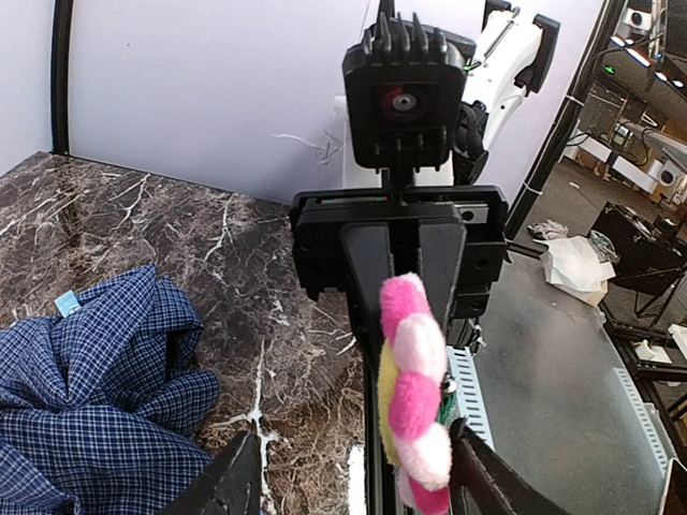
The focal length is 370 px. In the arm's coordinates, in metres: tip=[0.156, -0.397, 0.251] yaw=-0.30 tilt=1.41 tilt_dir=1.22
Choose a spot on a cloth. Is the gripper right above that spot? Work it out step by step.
Cloth: pixel (84, 412)
Going straight down, the gripper lands at: (346, 450)
Gap right in the picture ≈ -0.144 m
Gap up in the picture ≈ 0.054 m
Picture right, in the arm's axes = (cos(yaw), sin(yaw)) = (cos(-0.30), sin(-0.30)) = (0.955, -0.296)
Picture up, in the arm's axes = (-sin(yaw), cos(yaw)) = (0.296, 0.955)
Move = gap right · picture right + gap up · picture up = -0.144 · (0.955, -0.296) + 0.054 · (0.296, 0.955) = (-0.122, 0.094) m
Goal = tip + move = (0.156, -0.397) + (-0.122, 0.094) = (0.034, -0.303) m
Distance to move = √((-0.122)² + 0.094²) = 0.154 m
Lined up (within 0.02 m)? 0.154 ≥ 0.02, so no
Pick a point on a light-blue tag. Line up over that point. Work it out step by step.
Light-blue tag: pixel (68, 305)
Going straight down, the gripper lands at: (346, 450)
Gap right in the picture ≈ -0.209 m
Gap up in the picture ≈ 0.144 m
Picture right, in the arm's axes = (cos(yaw), sin(yaw)) = (cos(-0.30), sin(-0.30)) = (0.955, -0.296)
Picture up, in the arm's axes = (-sin(yaw), cos(yaw)) = (0.296, 0.955)
Move = gap right · picture right + gap up · picture up = -0.209 · (0.955, -0.296) + 0.144 · (0.296, 0.955) = (-0.157, 0.199) m
Goal = tip + move = (0.156, -0.397) + (-0.157, 0.199) = (-0.001, -0.198) m
Distance to move = √((-0.157)² + 0.199²) = 0.253 m
Lined up before the move (within 0.02 m)? 0.253 ≥ 0.02, so no
